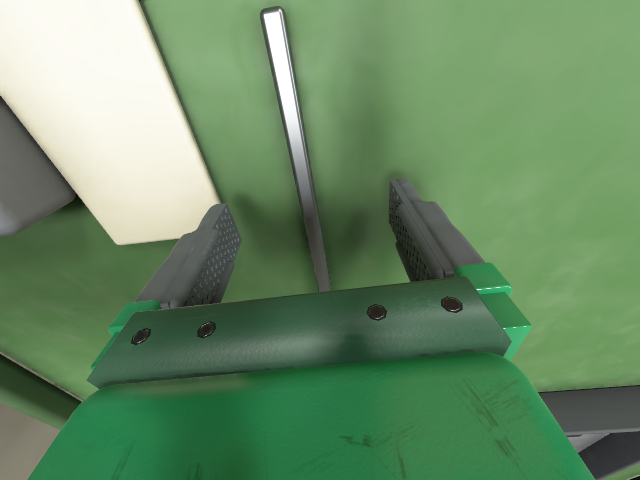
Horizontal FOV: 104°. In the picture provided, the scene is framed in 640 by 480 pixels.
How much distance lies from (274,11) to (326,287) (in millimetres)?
181

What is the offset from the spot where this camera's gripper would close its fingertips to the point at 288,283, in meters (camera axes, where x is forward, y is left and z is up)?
(0.074, 0.023, -0.056)

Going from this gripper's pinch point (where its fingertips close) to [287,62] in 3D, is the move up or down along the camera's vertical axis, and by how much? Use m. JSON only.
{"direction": "up", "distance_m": 0.070}

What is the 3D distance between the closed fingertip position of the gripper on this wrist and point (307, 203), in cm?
1.8

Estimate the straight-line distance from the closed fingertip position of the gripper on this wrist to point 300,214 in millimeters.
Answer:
32

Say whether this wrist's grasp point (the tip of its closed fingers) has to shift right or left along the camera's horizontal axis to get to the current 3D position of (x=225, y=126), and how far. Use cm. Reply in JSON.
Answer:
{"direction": "left", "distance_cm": 5.0}

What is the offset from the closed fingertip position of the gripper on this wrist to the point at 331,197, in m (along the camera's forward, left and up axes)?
(0.023, -0.014, 0.013)

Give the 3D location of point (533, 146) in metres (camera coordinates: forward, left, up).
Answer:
(0.156, -0.133, 0.058)

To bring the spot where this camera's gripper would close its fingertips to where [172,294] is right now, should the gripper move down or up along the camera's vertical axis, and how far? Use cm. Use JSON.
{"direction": "down", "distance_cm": 3.7}

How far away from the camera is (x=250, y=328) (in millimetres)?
62

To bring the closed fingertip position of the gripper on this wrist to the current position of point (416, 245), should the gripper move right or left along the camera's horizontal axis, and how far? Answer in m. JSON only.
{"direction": "right", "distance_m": 0.044}

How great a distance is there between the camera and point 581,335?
283 millimetres

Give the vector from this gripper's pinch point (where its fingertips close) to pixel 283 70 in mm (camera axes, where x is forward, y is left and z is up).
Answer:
(-28, 12, 67)

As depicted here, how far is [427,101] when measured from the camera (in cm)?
14.0

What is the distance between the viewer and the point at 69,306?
9.47 inches

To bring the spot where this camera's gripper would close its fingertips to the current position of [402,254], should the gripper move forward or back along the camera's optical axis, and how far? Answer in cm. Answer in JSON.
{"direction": "back", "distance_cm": 2.8}

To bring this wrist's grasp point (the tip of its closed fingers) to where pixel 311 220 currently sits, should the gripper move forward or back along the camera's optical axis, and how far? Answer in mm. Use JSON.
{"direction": "forward", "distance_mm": 24}

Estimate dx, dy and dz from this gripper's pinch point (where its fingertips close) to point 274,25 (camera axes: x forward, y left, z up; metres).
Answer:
(-0.038, 0.015, 0.081)
